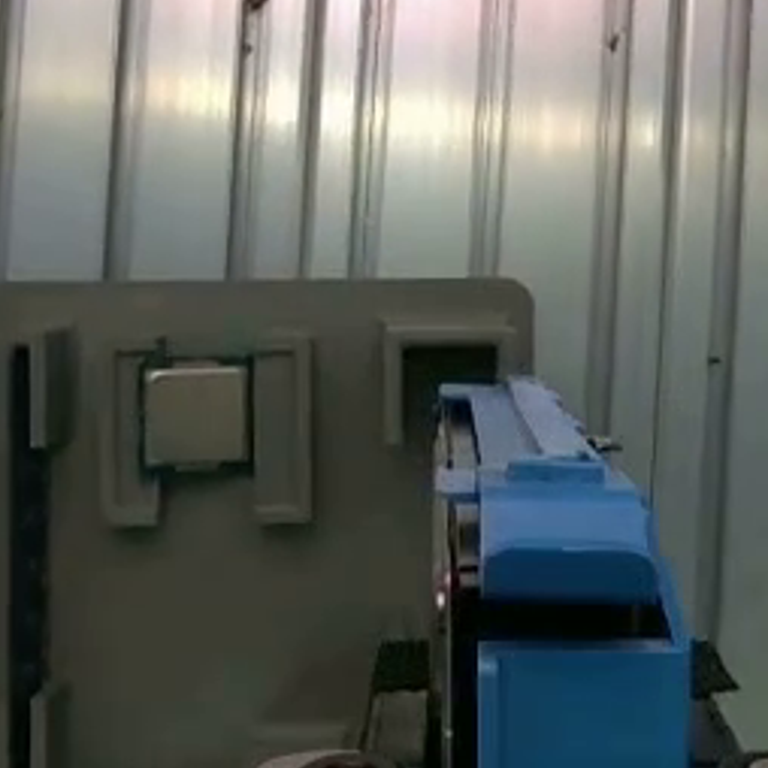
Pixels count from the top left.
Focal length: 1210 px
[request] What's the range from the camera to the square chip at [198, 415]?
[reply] I'd say 37.4 centimeters.
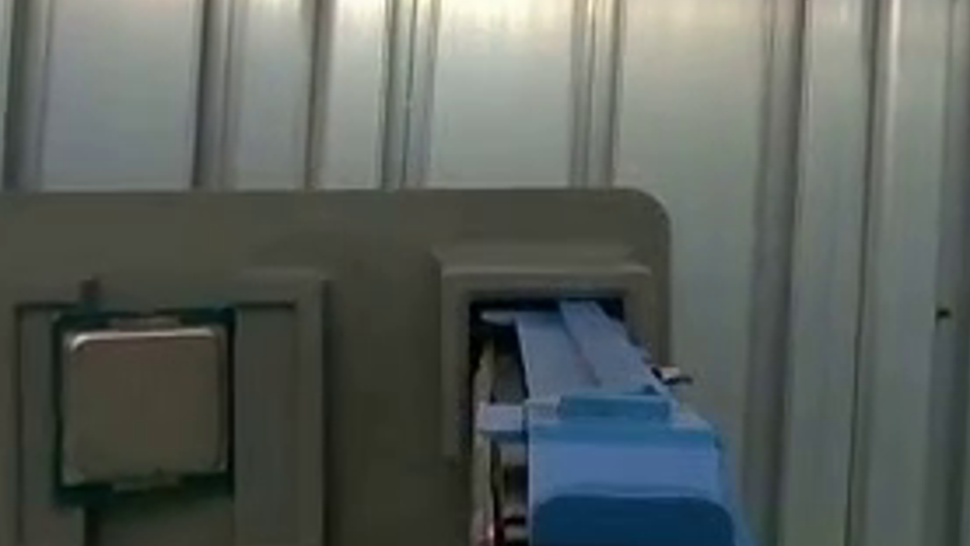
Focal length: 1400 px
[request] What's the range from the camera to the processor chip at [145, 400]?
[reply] I'd say 27.5 centimeters.
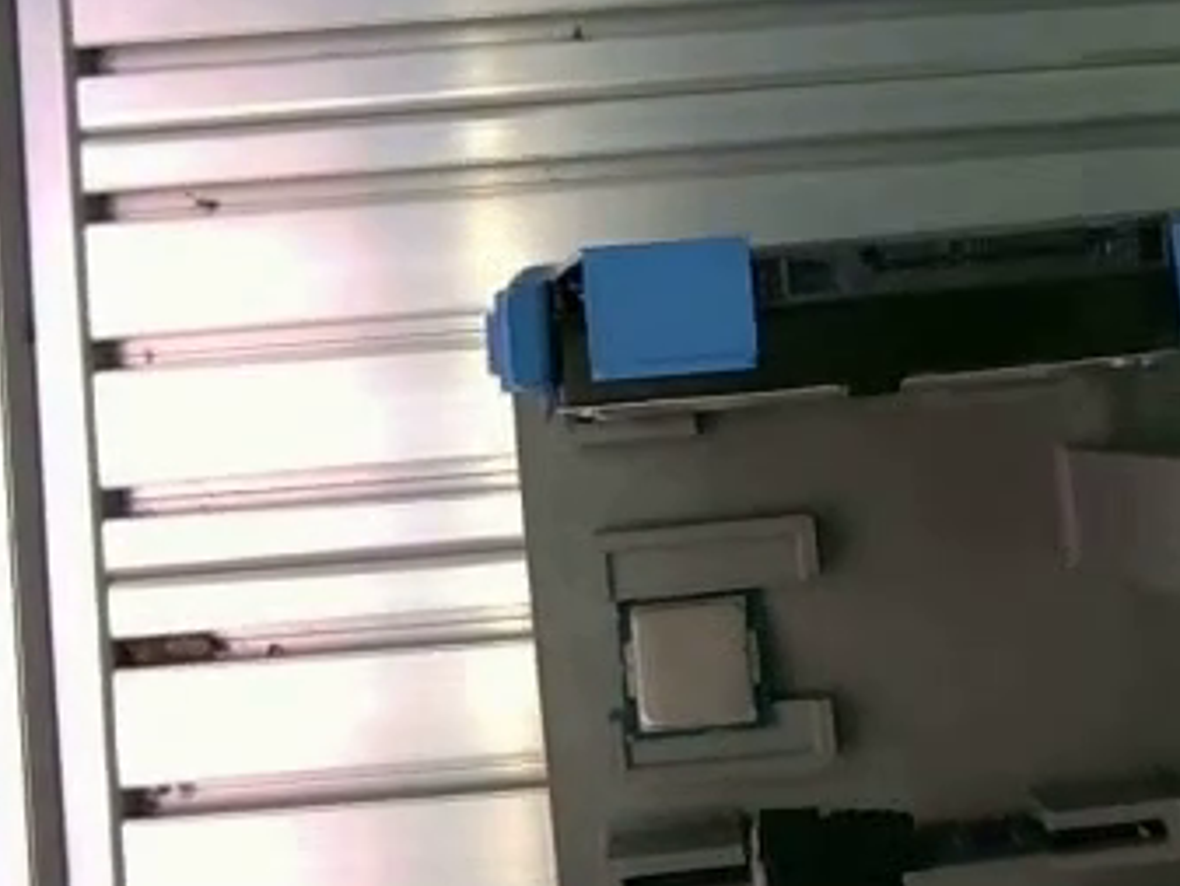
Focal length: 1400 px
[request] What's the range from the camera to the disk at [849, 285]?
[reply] I'd say 22.2 centimeters.
